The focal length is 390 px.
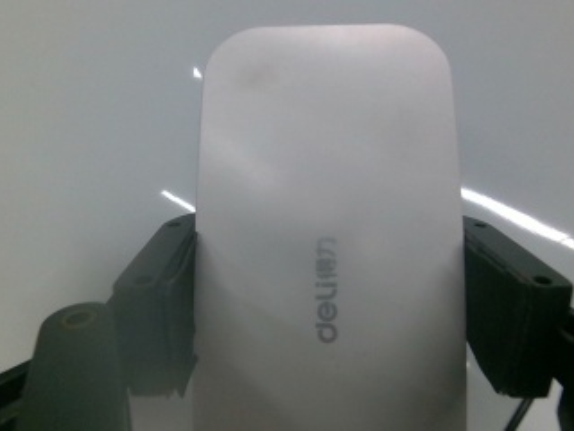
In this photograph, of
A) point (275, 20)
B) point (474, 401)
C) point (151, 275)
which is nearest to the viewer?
point (151, 275)

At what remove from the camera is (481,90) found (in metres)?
0.154

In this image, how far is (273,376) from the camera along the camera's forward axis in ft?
0.271

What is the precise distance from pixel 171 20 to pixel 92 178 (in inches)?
3.30

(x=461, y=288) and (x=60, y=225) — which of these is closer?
(x=461, y=288)

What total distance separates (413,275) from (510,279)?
1.9 cm

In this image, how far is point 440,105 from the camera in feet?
0.295

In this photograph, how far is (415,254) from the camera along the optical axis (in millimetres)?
85

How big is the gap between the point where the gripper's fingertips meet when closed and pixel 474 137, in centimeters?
8.4

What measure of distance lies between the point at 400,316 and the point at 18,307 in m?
0.178

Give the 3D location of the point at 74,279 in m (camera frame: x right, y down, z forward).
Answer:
(-0.096, 0.029, 0.176)

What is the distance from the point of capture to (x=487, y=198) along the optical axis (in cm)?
14.7

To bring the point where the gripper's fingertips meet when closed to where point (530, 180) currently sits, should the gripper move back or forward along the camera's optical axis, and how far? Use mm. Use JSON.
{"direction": "forward", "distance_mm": 33}

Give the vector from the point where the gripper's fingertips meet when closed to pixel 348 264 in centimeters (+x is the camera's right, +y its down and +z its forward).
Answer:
(0.5, 0.4, -2.8)

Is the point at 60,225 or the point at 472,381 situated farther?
the point at 60,225

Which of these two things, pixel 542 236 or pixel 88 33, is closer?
pixel 542 236

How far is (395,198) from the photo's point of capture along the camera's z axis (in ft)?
0.284

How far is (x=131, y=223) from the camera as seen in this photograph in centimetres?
17.4

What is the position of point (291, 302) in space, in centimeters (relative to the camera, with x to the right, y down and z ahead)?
(0.1, 1.9, 8.4)

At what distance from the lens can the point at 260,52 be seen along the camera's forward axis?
94 mm

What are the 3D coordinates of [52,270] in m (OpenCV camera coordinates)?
(-0.108, 0.025, 0.178)

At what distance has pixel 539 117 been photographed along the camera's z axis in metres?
0.148

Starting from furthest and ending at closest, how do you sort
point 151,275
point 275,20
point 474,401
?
1. point 275,20
2. point 474,401
3. point 151,275

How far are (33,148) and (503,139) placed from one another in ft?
0.694

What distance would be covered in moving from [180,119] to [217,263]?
11.1 cm

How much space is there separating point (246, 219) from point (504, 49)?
13.6 cm

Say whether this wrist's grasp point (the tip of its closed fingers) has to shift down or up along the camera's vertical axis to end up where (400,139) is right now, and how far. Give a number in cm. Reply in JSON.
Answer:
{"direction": "up", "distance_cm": 2.4}
